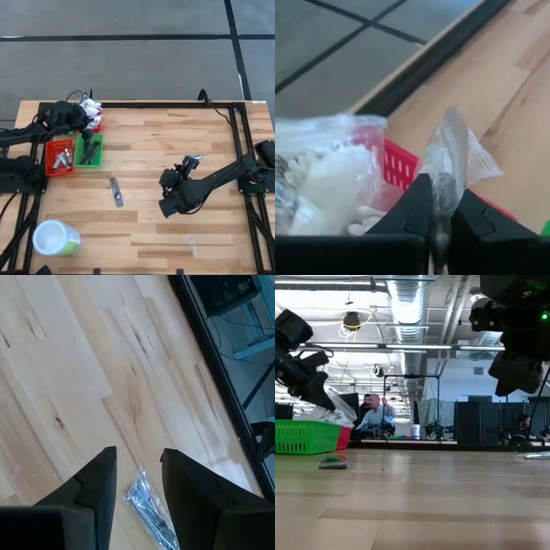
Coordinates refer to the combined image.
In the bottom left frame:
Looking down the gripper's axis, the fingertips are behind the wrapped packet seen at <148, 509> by 10.6 centimeters.
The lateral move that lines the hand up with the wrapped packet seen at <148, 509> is 2.2 centimeters to the right.
